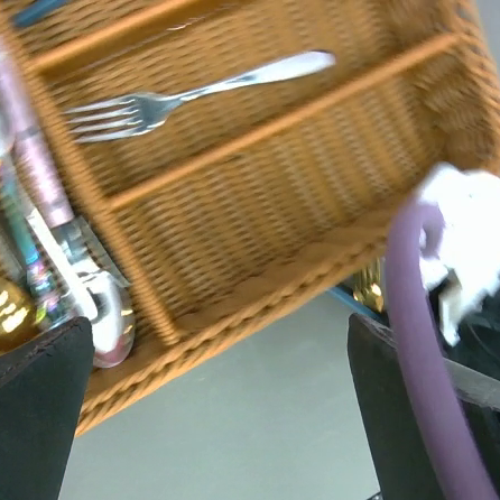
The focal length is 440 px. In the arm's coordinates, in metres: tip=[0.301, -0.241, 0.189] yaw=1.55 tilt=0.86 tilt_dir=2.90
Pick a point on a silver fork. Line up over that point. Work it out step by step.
Silver fork: at (131, 114)
Spot straight below the gripper: (164, 288)
Error right in the image ≈ -0.022 m
Error up in the image ≈ 0.117 m
Image right, in the arm's axes = (cos(yaw), sin(yaw)) = (cos(1.55), sin(1.55)) = (0.021, 1.000)
Image up, in the arm's axes = (-sin(yaw), cos(yaw)) = (-1.000, 0.021)
Move = error right × image right + error up × image up = -0.022 × (0.021, 1.000) + 0.117 × (-1.000, 0.021) = (-0.117, -0.020) m
Target = tip + move = (0.301, -0.241) + (-0.117, -0.020) = (0.184, -0.261) m
Length of the move = √((-0.117)² + (-0.020)²) = 0.119 m
Lined up to begin with (within 0.02 m)? 0.119 ≥ 0.02, so no
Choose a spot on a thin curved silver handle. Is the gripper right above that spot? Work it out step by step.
Thin curved silver handle: at (311, 62)
Spot straight below the gripper: (164, 288)
Error right in the image ≈ 0.105 m
Error up in the image ≈ 0.162 m
Image right, in the arm's axes = (cos(yaw), sin(yaw)) = (cos(1.55), sin(1.55)) = (0.021, 1.000)
Image up, in the arm's axes = (-sin(yaw), cos(yaw)) = (-1.000, 0.021)
Move = error right × image right + error up × image up = 0.105 × (0.021, 1.000) + 0.162 × (-1.000, 0.021) = (-0.160, 0.108) m
Target = tip + move = (0.301, -0.241) + (-0.160, 0.108) = (0.141, -0.133) m
Length of the move = √((-0.160)² + 0.108²) = 0.193 m
Lined up (within 0.02 m)? 0.193 ≥ 0.02, so no
